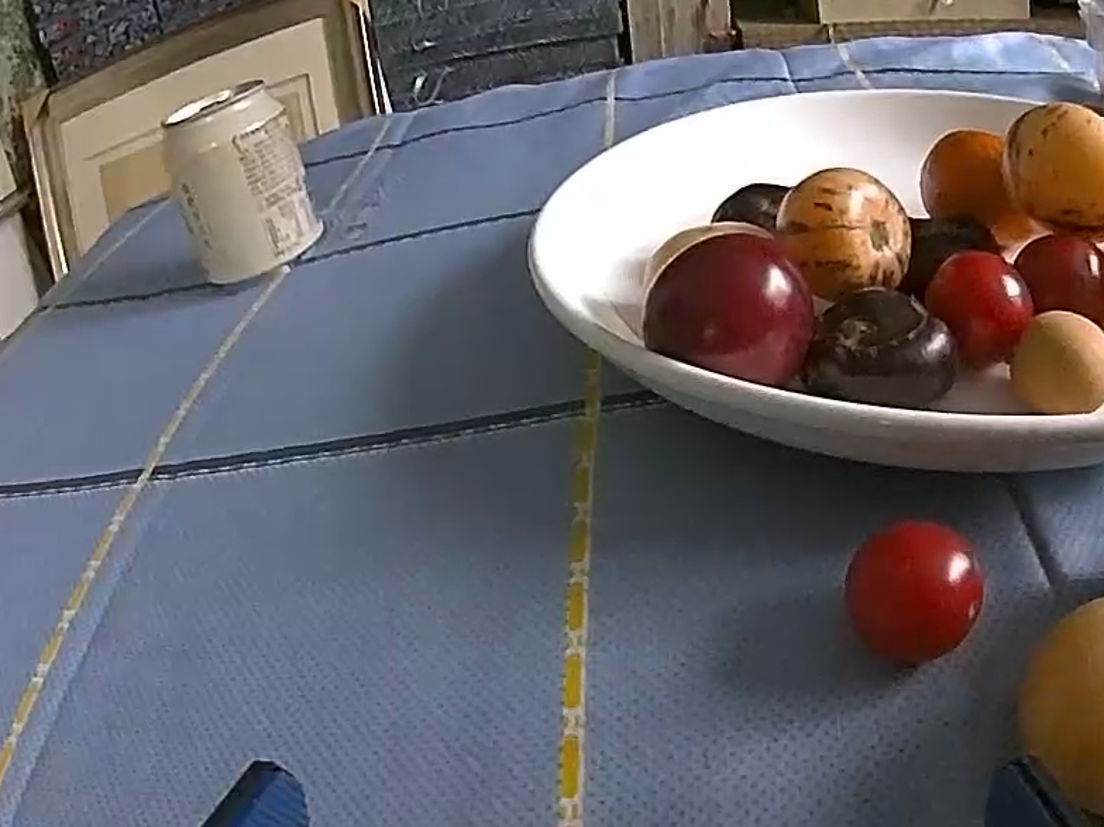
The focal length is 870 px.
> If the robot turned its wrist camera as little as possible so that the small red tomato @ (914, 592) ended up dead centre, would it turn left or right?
Right
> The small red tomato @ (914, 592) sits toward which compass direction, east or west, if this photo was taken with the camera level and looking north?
East
